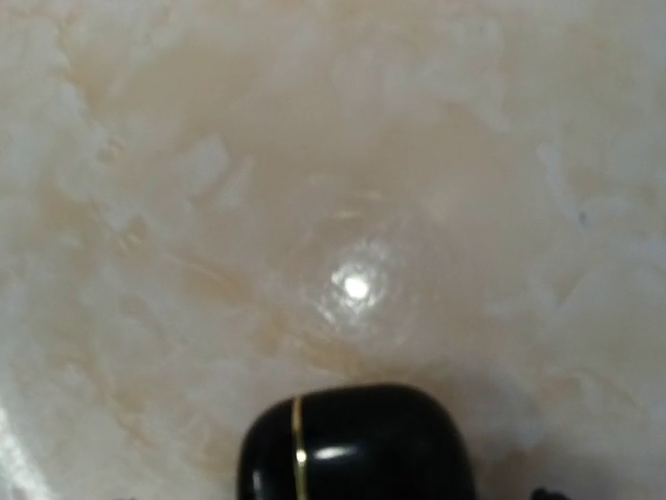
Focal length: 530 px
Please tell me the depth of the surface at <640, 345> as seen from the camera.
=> It's roughly 10.5 cm from the lens.
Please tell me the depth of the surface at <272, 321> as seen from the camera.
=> It's roughly 12.2 cm from the lens.
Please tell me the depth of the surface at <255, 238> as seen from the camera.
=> It's roughly 12.9 cm from the lens.
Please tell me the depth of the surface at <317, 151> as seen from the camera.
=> It's roughly 13.3 cm from the lens.
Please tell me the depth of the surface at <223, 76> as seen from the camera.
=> It's roughly 14.5 cm from the lens.
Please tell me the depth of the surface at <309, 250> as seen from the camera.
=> It's roughly 12.6 cm from the lens.
